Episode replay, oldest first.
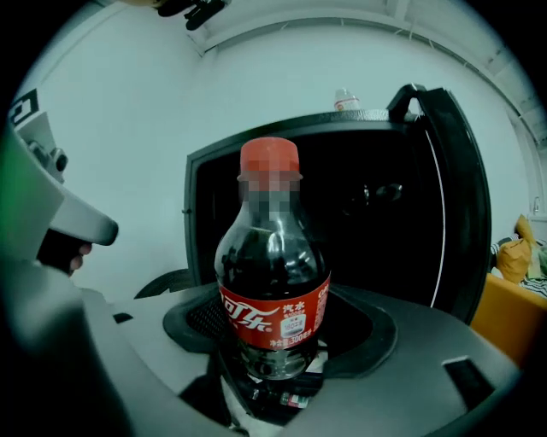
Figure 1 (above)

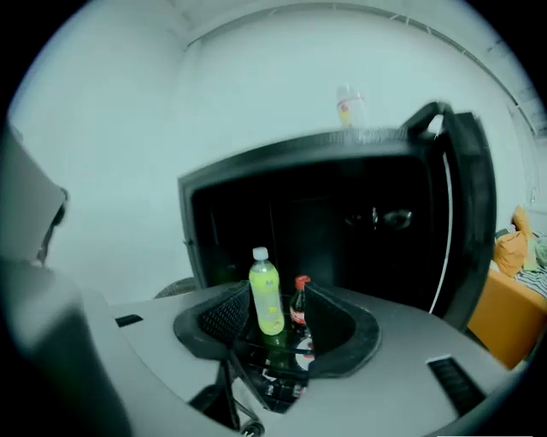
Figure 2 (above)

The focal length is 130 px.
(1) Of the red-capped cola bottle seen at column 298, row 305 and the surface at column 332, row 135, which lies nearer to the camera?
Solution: The surface at column 332, row 135.
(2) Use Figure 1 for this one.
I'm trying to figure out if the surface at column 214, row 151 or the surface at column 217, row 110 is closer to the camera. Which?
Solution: The surface at column 214, row 151.
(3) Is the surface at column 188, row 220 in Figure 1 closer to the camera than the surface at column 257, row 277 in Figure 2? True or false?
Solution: True.
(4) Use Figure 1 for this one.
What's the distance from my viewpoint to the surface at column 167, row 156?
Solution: Approximately 25 inches.
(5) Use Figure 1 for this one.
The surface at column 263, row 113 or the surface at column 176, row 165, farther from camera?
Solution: The surface at column 176, row 165.
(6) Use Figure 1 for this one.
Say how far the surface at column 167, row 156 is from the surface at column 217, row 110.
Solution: Approximately 17 inches.
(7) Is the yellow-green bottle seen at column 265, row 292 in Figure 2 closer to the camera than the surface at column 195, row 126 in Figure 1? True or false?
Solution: True.
